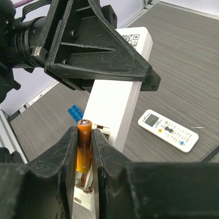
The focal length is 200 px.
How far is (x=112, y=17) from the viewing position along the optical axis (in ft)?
0.728

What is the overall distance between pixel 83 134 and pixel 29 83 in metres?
0.635

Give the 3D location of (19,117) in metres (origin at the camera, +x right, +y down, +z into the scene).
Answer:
(-0.308, 0.027, 0.644)

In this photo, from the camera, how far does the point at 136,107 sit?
21.32 inches

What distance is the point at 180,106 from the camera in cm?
50.9

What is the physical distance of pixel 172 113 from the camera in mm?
504

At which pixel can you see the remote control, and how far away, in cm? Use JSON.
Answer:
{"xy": [121, 100], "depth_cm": 15.4}

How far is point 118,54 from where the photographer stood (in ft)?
0.520

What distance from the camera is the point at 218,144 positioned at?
17.22 inches

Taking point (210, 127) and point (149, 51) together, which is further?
point (210, 127)

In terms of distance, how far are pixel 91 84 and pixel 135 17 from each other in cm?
67.7

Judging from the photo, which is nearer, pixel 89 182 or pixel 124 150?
pixel 89 182

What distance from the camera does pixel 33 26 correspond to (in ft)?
0.670

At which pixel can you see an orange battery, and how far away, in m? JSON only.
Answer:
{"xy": [84, 150], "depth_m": 0.141}

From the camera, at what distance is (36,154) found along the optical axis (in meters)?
0.545

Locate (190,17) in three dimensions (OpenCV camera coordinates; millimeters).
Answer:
(263, -303, 679)

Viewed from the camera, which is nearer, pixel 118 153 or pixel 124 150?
pixel 118 153

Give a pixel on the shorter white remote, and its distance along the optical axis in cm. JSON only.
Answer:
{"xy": [168, 130], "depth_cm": 45.9}

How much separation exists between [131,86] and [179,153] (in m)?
0.343

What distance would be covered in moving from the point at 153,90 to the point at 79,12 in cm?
9.8
